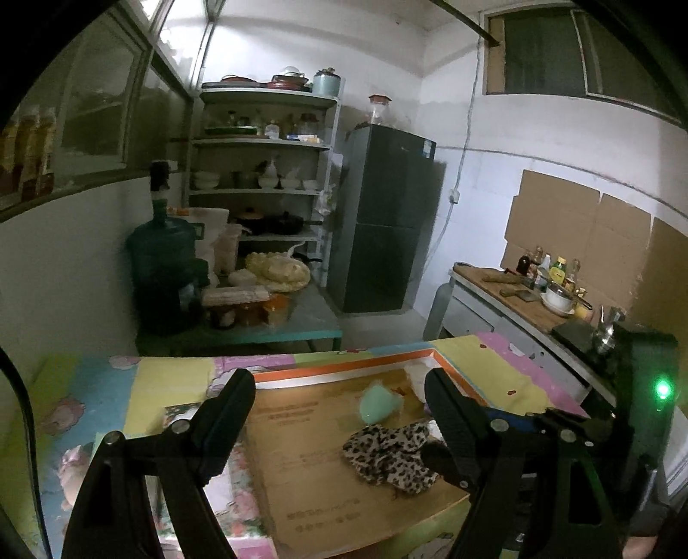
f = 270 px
How far from the camera would you say the surface at (330, 496) is? I'd say 0.21 m.
From the camera, how far is the surface at (395, 240)? Maybe 2.02 m.
Determine the distance from the surface at (336, 77) to the surface at (401, 435). Around 2.07 m, point to point.
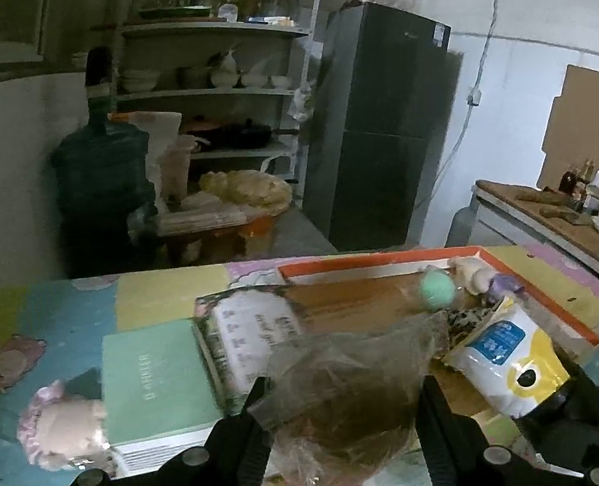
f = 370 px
How far from the camera would you say the surface at (296, 39) is? I'd say 1.93 m.
From the camera, how far is the surface at (469, 157)? Maybe 1.99 m.
Determine the distance from the surface at (296, 39) to the surface at (302, 163). Around 0.82 m, point to point.
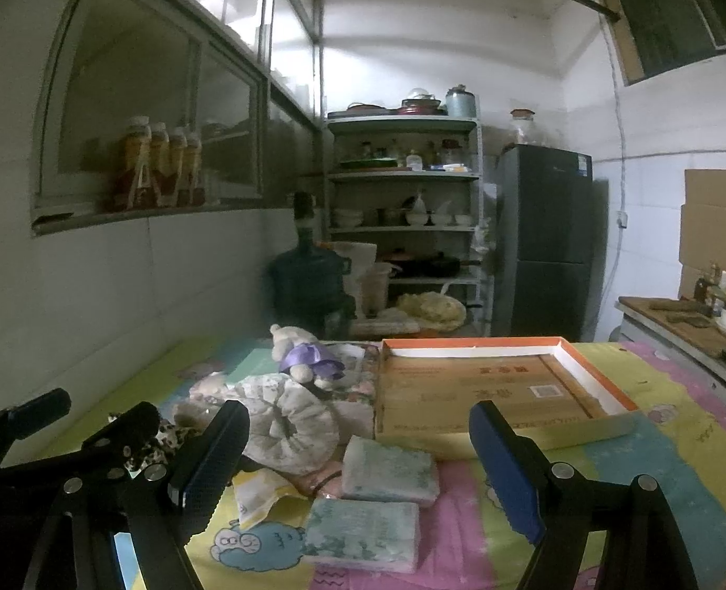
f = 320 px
How far from the camera would you say the surface at (505, 324) is? I'd say 2.04 m.
From the camera, how far is the surface at (96, 217)? Maybe 0.36 m.
Determine the distance from the surface at (476, 318) to the surface at (96, 217). Around 2.28 m, point to point.
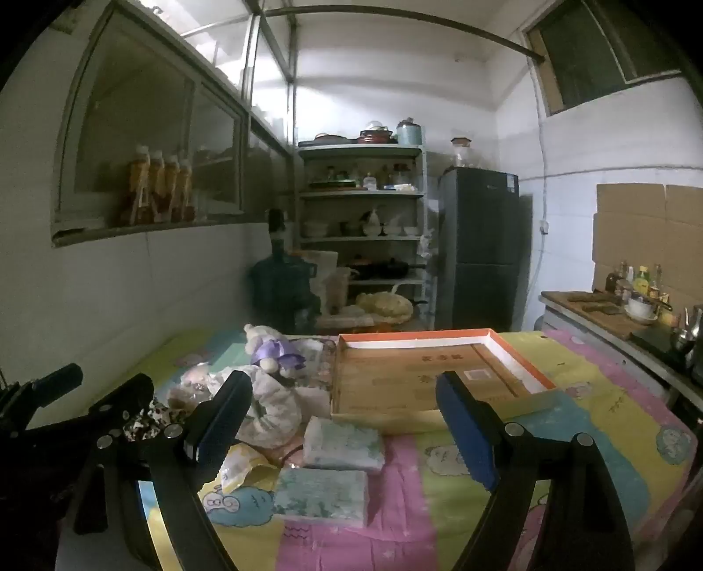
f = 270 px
How far from the camera would you say the surface at (527, 339) is? I'd say 0.49 m.
From the camera, how far is the surface at (282, 265)? Maybe 1.09 m.
Determine the distance from the surface at (474, 164) to the surface at (406, 110). Around 0.84 m, point to point.
